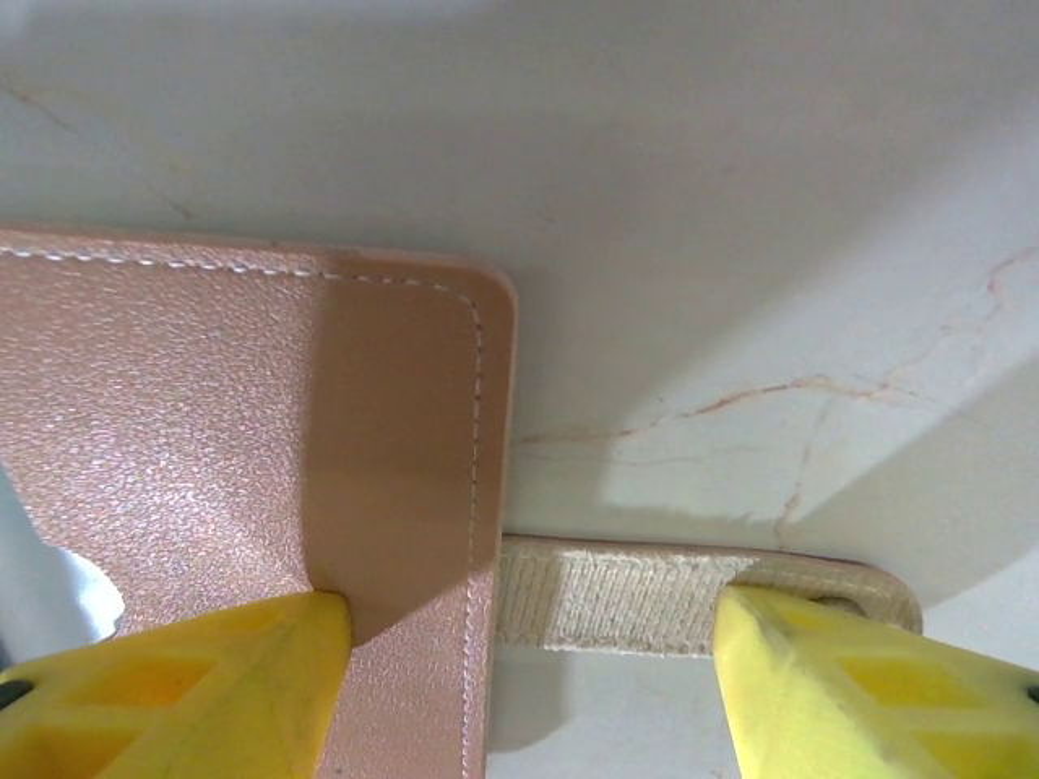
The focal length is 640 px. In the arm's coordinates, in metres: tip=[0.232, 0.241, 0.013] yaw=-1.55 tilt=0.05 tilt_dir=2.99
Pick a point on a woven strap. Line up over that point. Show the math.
Woven strap: pixel (651, 593)
Where the gripper would land: (525, 614)
Error right in the image ≈ 0.018 m
Error up in the image ≈ 0.005 m
Image right, in the arm's axes = (cos(yaw), sin(yaw)) = (cos(-1.55), sin(-1.55)) = (0.021, -1.000)
Image up, in the arm's axes = (-sin(yaw), cos(yaw)) = (1.000, 0.021)
Move = error right · image right + error up · image up = 0.018 · (0.021, -1.000) + 0.005 · (1.000, 0.021) = (0.005, -0.018) m
Goal = tip + move = (0.232, 0.241) + (0.005, -0.018) = (0.237, 0.223) m
Length of the move = √(0.005² + (-0.018)²) = 0.019 m
Lined up before moving (within 0.02 m)? 0.019 < 0.02, so yes
